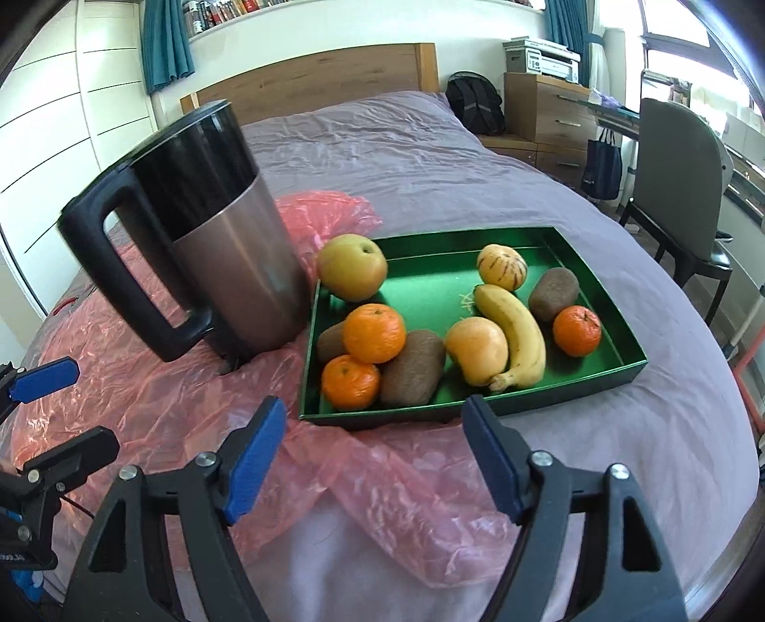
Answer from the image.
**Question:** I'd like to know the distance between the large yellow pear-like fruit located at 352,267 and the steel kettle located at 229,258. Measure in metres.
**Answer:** 0.111

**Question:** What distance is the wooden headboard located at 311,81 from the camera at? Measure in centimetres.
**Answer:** 119.4

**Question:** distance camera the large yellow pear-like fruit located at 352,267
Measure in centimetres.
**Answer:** 26.7

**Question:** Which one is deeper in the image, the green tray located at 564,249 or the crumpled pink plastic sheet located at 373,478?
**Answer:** green tray

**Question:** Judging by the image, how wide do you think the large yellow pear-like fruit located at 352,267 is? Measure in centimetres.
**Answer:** 7.0

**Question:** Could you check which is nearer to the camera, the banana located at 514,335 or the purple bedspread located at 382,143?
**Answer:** banana

